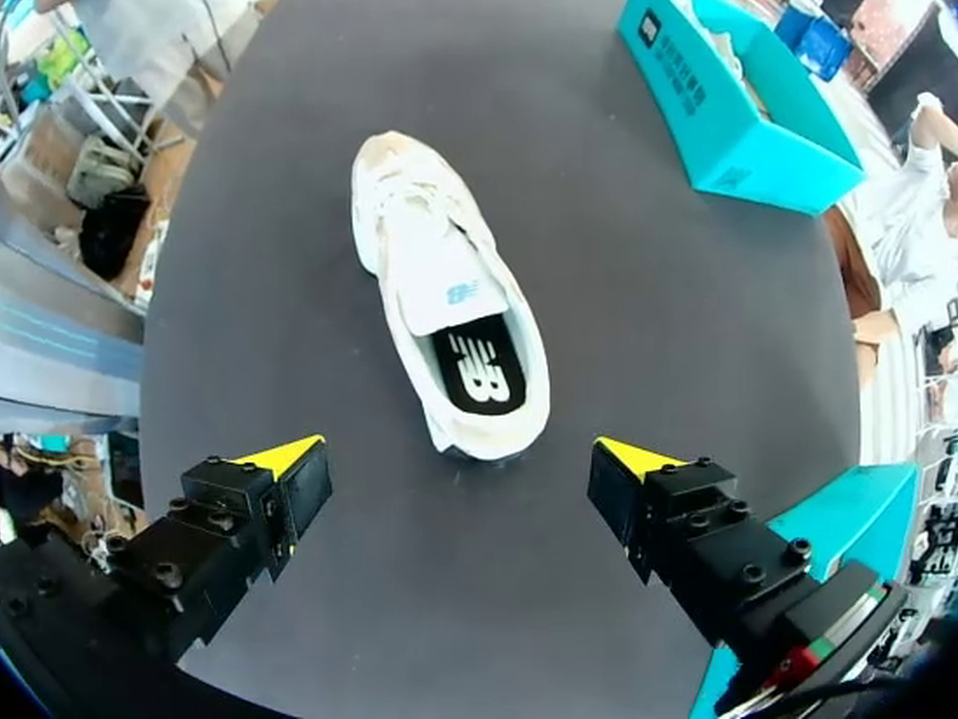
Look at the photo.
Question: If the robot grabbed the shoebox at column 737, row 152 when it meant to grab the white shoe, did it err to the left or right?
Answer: right

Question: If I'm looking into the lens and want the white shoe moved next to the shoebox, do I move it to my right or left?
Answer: left

